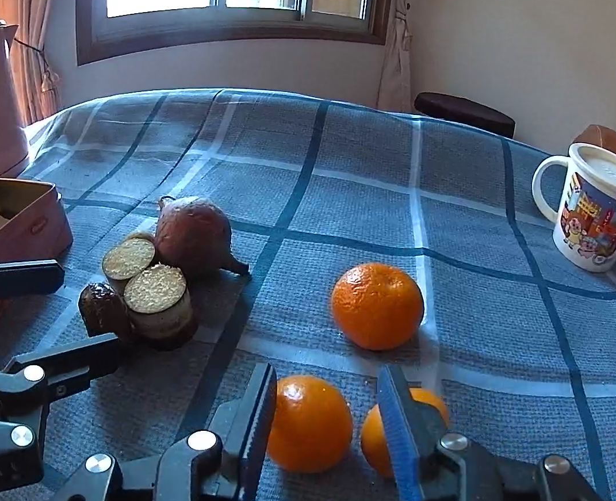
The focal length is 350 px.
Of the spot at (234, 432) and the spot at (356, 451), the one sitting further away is the spot at (356, 451).
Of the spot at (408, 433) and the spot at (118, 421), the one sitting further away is the spot at (118, 421).
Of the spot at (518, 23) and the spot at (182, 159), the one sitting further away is the spot at (518, 23).
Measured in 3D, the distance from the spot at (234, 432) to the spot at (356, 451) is 74 mm.
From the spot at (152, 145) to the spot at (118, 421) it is 315 mm.
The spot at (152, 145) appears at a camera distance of 360 mm.
